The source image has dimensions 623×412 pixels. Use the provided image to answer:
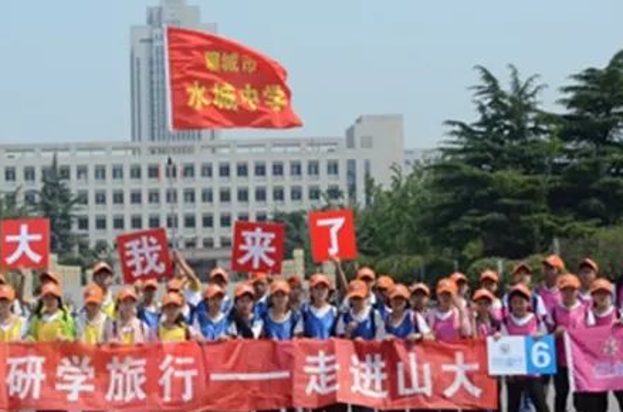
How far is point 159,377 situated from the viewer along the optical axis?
1273 cm

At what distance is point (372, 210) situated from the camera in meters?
56.9

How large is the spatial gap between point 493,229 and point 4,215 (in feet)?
126

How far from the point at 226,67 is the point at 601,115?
28.0 meters

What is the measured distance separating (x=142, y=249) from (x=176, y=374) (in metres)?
4.56

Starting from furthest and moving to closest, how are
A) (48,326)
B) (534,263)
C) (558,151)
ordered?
(558,151)
(534,263)
(48,326)

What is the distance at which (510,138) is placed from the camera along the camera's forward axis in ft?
150

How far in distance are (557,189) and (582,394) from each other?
30.3 m

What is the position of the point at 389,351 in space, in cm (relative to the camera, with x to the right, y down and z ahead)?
(76, 145, 1292)

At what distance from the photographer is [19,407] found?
12.5 metres

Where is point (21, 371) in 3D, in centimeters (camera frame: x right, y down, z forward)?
(-291, 167, 1255)

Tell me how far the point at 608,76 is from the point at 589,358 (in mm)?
31506

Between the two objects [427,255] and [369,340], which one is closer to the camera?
[369,340]

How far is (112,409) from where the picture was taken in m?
12.6

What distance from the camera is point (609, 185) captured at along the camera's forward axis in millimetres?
42237

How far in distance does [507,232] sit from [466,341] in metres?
29.7

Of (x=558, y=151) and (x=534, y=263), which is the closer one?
(x=534, y=263)

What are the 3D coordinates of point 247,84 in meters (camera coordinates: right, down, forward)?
(-0.93, -1.77, 18.40)

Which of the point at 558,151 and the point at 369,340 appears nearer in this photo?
the point at 369,340

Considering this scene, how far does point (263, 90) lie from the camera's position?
729 inches

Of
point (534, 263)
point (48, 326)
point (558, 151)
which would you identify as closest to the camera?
point (48, 326)

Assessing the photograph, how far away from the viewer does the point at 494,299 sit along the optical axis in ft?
45.1

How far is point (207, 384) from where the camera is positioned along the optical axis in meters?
12.8
